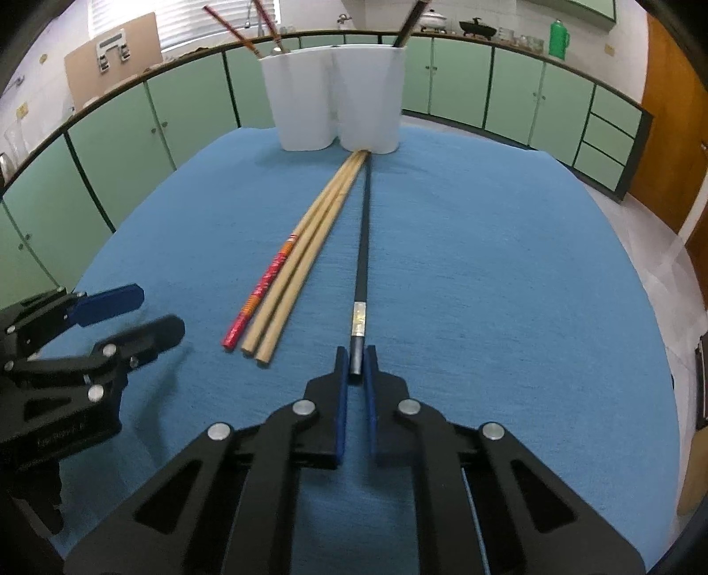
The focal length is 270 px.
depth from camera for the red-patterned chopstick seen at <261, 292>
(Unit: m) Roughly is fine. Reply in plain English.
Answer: In camera coordinates, the red-patterned chopstick seen at <261, 292> has a depth of 0.15 meters.
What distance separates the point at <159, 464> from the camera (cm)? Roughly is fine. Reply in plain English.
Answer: The estimated depth of the point at <159, 464> from the camera is 9 centimeters.
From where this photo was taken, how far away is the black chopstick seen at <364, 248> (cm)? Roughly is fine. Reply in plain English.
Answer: Seen from the camera, the black chopstick seen at <364, 248> lies at a depth of 17 centimeters.
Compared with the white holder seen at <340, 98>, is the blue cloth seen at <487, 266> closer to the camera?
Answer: Yes
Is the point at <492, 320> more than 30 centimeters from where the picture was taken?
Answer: No
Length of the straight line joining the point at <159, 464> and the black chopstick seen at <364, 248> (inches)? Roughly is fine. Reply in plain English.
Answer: The straight-line distance between the point at <159, 464> and the black chopstick seen at <364, 248> is 7 inches.
